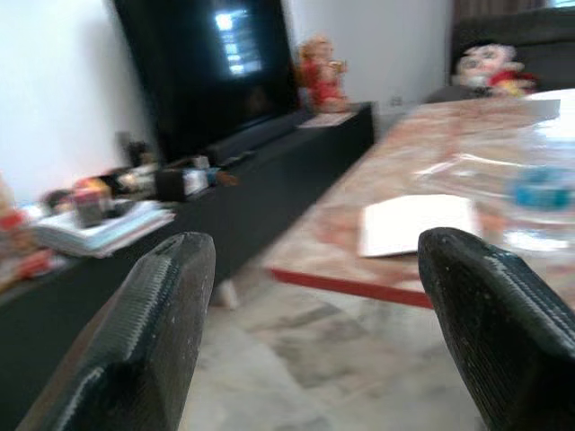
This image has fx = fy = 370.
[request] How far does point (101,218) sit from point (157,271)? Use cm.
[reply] 99.8 cm
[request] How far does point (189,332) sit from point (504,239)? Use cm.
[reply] 37.3 cm
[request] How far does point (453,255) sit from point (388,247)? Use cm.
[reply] 30.6 cm
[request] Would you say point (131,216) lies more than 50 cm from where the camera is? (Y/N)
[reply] Y
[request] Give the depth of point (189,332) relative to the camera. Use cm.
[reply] 7.8 cm
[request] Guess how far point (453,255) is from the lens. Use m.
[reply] 0.082 m
